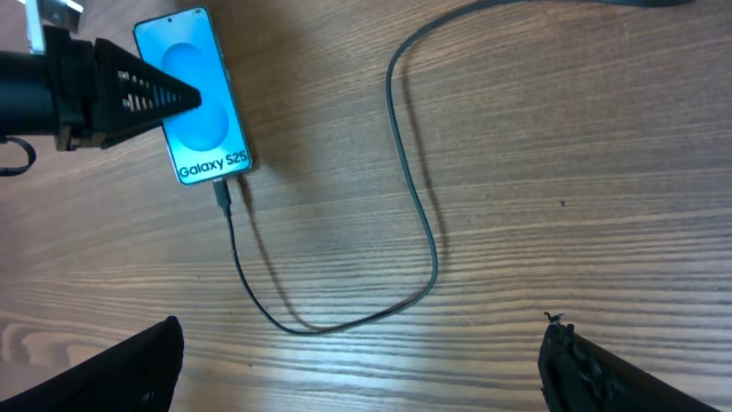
<question>Tell me the distance from the viewpoint to the spot at pixel (320, 174). [cm] Reply in plain English.</question>
<answer>Its depth is about 31.2 centimeters.</answer>
<question>What's the range from the camera to the spot at pixel (470, 26) in cm? Reply in plain English.</question>
<answer>Somewhere near 24.3 centimeters.</answer>
<question>what depth is the spot at pixel (476, 319) at
[cm] Reply in plain English.</question>
<answer>Its depth is about 28.2 centimeters.</answer>
